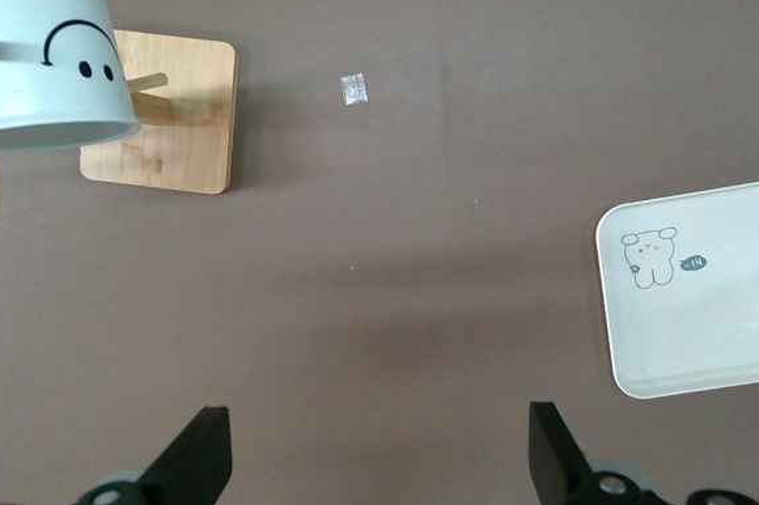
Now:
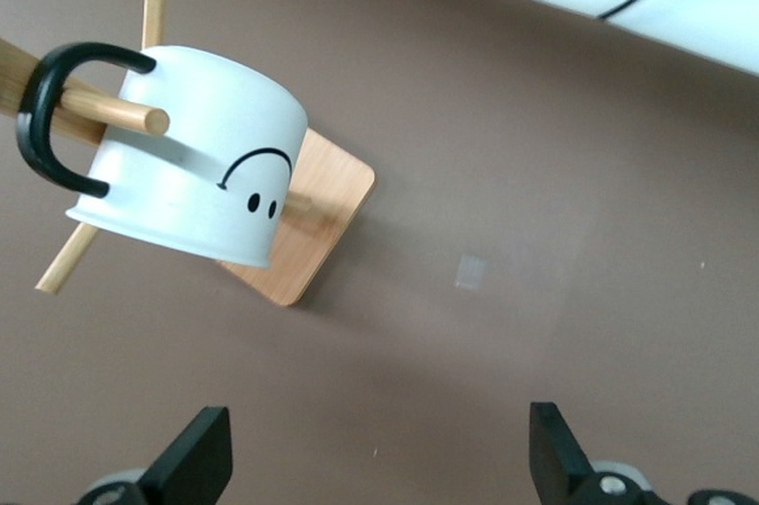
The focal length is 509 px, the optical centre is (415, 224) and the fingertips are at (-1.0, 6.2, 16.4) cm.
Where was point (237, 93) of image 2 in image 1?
out of view
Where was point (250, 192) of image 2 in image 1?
[76, 62]
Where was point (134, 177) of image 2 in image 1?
out of view
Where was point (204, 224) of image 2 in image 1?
[50, 97]
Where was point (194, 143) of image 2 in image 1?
[0, 36]
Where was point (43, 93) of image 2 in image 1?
out of view
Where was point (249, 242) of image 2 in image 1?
[102, 102]
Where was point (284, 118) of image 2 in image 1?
out of view
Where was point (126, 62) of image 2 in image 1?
out of view
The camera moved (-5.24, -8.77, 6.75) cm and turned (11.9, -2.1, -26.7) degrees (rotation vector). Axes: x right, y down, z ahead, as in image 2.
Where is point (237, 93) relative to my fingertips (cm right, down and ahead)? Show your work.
Same point in image 1: out of view, so can't triangulate
Estimated depth ≈ 22.4 cm
Right of the camera = (x − centre x) × depth / focal length = (237 − 415) × 22.4 / 509 = -7.8 cm
Down from the camera = (y − centre y) × depth / focal length = (93 − 224) × 22.4 / 509 = -5.8 cm
From the fingertips = (right, down, depth) − fingertips = (-7.8, -5.8, 22.4) − (-1.0, 6.2, 16.4) = (-6.8, -12.0, 6.0) cm
Would closing now pinch that exact spot? no
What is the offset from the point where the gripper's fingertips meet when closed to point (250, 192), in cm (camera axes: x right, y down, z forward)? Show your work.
Same point in image 1: (76, 62)
Lens distortion: small
With the camera's turn undone = (76, 62) rotated by (-11.9, 2.1, 26.7) degrees = (199, 54)
Parallax in y = 54 − 192 = -138 px
Pixels from centre = 54 − 224 = -170 px
Depth = (focal length × move down − pixels from centre × move ahead) / parallax = (509 × (-8.77) − (-170) × 6.75) / (-138) = (-4463.93 − (-1147.5)) / (-138) = -3316.43 / (-138) = 24.0 cm
Right of the camera = (x − centre x) × depth / focal length = (250 − 415) × 24.0 / 509 = -7.8 cm
Down from the camera = (y − centre y) × depth / focal length = (192 − 224) × 24.0 / 509 = -1.5 cm
From the fingertips = (right, down, depth) − fingertips = (-7.8, -1.5, 24.0) − (-1.0, 6.2, 16.4) = (-6.8, -7.7, 7.6) cm
Would closing now pinch that exact spot? no
